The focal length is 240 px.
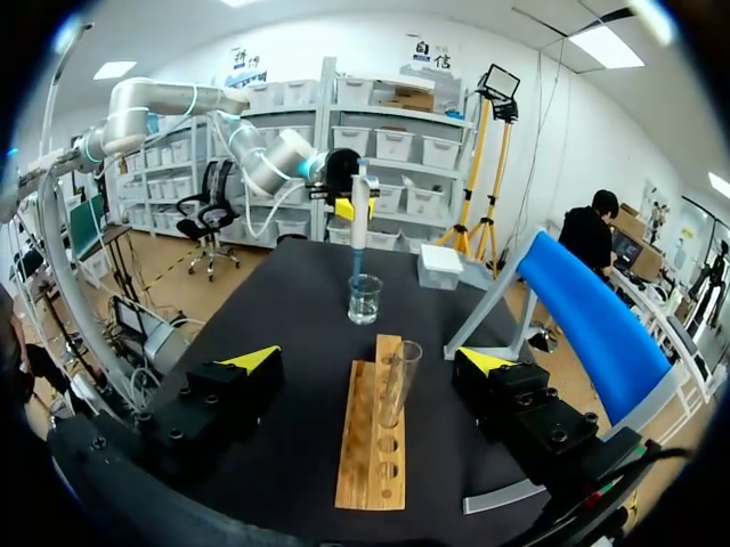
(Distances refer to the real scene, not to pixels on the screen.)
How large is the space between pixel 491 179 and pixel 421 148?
794 mm

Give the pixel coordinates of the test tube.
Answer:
[399,383]

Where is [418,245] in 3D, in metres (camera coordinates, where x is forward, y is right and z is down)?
(2.085, 0.423, -0.181)

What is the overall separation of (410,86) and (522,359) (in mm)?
1941

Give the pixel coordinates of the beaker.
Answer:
(365,298)

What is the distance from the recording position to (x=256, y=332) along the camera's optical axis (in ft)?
1.369

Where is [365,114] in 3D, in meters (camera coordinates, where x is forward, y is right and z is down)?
(1.885, -0.038, -1.382)

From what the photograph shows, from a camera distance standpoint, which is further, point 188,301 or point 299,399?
point 188,301

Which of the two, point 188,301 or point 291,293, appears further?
point 188,301

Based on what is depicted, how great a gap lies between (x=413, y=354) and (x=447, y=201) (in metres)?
2.261

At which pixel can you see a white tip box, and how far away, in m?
(439, 266), 0.587 m

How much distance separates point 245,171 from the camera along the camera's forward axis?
0.503 metres

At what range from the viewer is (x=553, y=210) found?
2.097 m

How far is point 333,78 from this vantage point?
1.400m

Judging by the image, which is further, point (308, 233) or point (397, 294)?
point (308, 233)

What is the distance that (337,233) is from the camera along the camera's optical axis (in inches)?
79.88

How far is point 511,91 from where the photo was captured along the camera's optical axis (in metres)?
1.196

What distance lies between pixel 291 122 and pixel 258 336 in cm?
224.5

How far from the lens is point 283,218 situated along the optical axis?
2100 millimetres

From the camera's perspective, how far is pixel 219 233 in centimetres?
217.0
